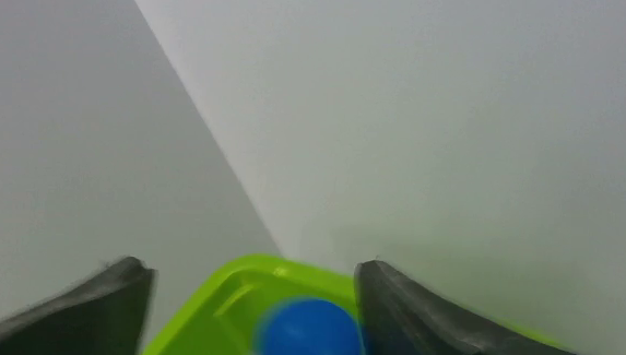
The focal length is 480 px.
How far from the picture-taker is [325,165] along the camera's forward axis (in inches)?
16.86

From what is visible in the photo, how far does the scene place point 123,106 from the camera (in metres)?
0.45

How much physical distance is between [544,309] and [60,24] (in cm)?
45.8

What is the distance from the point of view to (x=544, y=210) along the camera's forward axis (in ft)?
1.04

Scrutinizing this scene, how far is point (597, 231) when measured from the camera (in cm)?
30.3

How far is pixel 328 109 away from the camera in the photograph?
382 mm

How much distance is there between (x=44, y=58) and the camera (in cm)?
39.5

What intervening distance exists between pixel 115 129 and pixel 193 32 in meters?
0.12

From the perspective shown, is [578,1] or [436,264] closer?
[578,1]

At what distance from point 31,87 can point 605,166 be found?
42.4 centimetres

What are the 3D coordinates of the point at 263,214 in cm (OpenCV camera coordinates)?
(-6.1, 4.6, 57.3)

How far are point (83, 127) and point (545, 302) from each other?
1.353 ft

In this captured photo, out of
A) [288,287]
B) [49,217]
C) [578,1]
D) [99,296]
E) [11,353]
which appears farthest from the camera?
[49,217]

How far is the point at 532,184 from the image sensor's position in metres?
0.31

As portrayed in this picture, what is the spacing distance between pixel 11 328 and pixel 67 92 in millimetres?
386

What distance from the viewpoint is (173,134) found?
49.3 centimetres

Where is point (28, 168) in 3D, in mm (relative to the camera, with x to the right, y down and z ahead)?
(-251, -8, 395)

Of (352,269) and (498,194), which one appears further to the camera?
(352,269)

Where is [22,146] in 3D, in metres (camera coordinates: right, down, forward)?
(-0.253, -0.027, 0.389)

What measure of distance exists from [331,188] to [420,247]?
3.70 inches

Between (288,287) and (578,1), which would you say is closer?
(578,1)

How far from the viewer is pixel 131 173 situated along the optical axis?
465 mm

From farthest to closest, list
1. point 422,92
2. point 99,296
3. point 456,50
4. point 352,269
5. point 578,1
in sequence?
1. point 352,269
2. point 422,92
3. point 456,50
4. point 578,1
5. point 99,296
